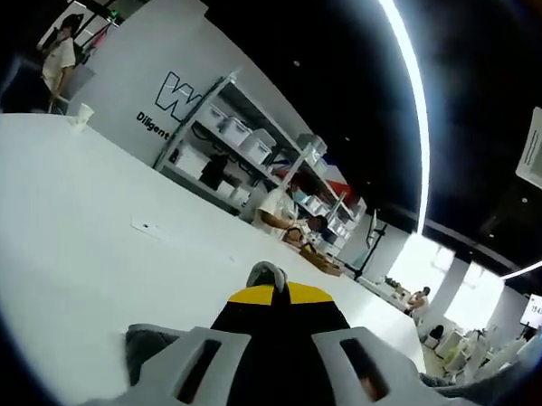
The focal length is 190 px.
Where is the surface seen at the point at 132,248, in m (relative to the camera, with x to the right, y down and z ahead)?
(-0.133, 0.044, 0.145)

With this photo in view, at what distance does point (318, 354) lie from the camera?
0.05 m

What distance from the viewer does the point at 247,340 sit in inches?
2.22

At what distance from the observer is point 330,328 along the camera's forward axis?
0.211ft

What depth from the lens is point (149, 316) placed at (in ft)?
0.32

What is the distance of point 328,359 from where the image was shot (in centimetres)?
4.4

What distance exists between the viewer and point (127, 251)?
0.442 ft

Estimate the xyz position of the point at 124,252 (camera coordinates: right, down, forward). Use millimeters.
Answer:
(-133, 45, 131)

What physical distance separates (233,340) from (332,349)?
0.04 m

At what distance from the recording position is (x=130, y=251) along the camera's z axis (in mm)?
139

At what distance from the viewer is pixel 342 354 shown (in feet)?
0.15

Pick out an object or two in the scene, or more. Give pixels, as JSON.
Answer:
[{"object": "table", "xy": [84, 226]}, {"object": "towel", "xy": [267, 274]}, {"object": "cup", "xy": [78, 117]}]
